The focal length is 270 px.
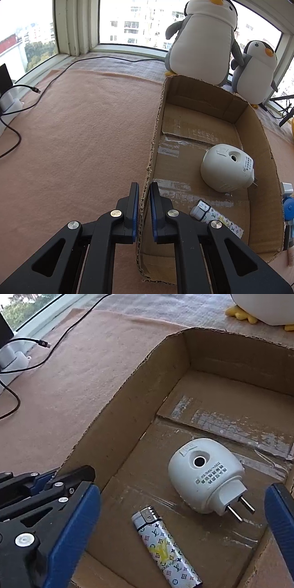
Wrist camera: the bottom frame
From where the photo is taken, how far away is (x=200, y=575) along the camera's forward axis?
0.199 m

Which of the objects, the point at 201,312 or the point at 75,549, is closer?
the point at 75,549

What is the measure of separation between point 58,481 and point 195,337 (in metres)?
0.205

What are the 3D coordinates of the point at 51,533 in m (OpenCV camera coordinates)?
(-0.032, 0.031, 0.084)

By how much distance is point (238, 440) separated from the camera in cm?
25.2

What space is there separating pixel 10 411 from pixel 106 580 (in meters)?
0.314

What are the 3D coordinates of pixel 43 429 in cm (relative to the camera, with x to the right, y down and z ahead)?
(-14.3, -1.4, 35.7)

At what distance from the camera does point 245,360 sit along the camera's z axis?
26.5 centimetres

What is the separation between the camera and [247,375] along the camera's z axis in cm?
27.7

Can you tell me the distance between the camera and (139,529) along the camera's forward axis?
0.736 feet

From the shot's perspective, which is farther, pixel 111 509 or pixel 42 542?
pixel 111 509

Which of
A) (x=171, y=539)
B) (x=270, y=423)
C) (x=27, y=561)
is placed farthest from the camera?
(x=270, y=423)

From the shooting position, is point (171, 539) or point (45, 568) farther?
point (171, 539)

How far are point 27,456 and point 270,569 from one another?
1.011 feet

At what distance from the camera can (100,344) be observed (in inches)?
16.75

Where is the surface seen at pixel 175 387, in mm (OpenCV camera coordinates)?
(32, -63, 311)

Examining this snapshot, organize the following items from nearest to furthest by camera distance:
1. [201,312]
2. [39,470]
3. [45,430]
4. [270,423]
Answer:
1. [270,423]
2. [39,470]
3. [45,430]
4. [201,312]

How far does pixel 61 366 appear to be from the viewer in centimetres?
42.6

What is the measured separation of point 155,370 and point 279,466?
15.8cm

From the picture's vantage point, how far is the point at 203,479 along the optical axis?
0.623ft

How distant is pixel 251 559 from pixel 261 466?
86 mm

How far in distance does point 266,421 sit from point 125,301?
0.394 meters

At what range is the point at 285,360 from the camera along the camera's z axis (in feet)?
0.756
